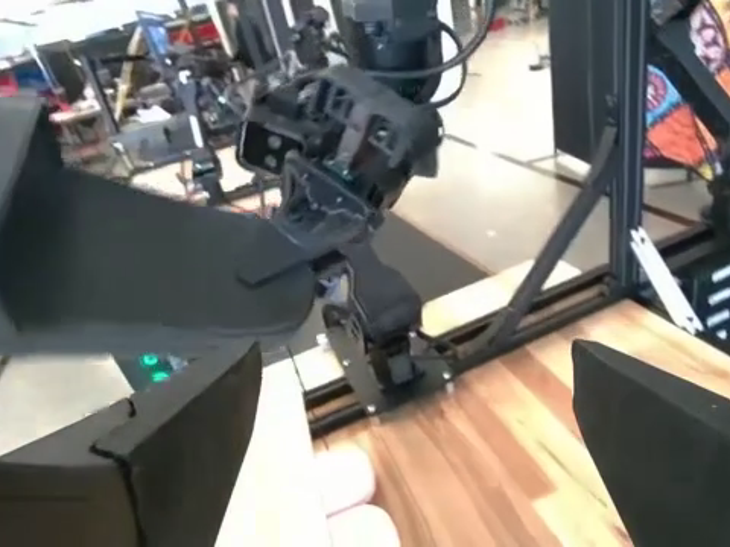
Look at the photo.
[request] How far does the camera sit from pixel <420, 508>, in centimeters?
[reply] 50.3 centimeters or so.
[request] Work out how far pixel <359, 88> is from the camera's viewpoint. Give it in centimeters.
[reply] About 30.7 centimeters from the camera.
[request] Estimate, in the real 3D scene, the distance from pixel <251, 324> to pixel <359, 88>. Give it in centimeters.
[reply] Roughly 16.2 centimeters in a straight line.
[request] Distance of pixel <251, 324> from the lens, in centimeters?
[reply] About 24.5 centimeters from the camera.
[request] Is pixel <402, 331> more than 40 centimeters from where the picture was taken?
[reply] yep
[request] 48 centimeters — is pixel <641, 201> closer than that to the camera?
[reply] nope
